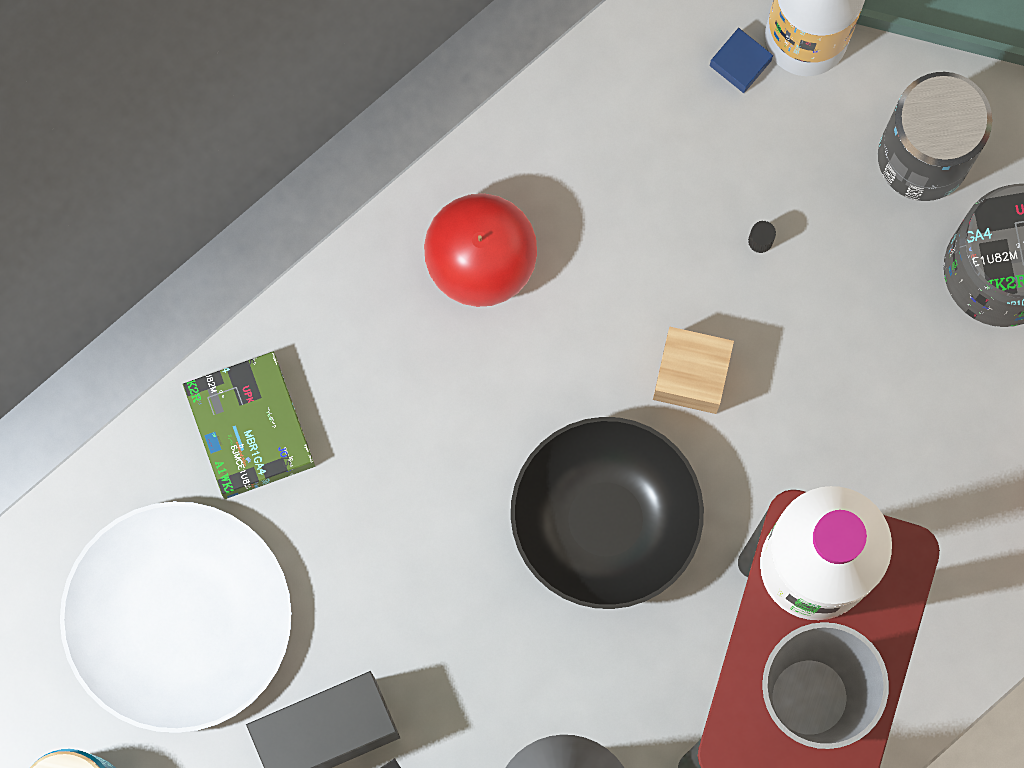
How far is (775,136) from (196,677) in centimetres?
56.1

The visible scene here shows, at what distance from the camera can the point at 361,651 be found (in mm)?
2388

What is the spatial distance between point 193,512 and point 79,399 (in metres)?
0.670

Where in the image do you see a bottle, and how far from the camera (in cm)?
(825, 553), 195.3 cm

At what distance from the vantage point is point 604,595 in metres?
2.370

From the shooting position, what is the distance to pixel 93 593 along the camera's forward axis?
2380 millimetres

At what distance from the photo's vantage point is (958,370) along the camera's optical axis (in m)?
2.417

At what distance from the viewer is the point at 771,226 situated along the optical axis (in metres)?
2.404

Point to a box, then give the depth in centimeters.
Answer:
(248, 425), 238.4 centimeters

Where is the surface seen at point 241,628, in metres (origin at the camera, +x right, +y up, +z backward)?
(-0.188, -0.170, -2.386)

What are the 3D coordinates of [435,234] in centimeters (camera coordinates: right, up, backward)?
(-5.3, 10.4, -237.2)

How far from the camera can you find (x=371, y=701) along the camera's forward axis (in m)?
2.300

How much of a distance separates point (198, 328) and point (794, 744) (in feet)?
3.522

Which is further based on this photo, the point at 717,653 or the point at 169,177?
the point at 169,177

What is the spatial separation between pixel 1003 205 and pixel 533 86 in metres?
0.355

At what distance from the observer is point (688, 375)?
2.371 metres

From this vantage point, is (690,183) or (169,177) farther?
(169,177)

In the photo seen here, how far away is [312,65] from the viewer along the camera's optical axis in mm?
2794

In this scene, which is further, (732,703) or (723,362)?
(723,362)
